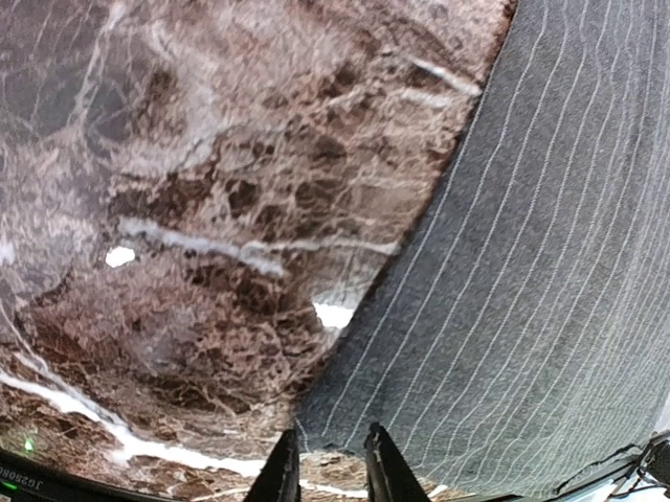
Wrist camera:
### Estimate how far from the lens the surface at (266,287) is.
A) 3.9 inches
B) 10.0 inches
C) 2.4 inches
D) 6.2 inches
A) 3.9 inches

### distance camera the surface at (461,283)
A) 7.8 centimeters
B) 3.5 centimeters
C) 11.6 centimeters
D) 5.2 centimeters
C) 11.6 centimeters

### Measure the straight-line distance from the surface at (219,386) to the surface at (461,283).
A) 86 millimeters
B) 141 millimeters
A) 86 millimeters

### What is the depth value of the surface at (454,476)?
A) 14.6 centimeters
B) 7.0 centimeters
A) 14.6 centimeters

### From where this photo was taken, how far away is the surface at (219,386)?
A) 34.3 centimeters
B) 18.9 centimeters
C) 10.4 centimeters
C) 10.4 centimeters

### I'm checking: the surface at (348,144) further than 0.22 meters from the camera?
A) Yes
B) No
B) No

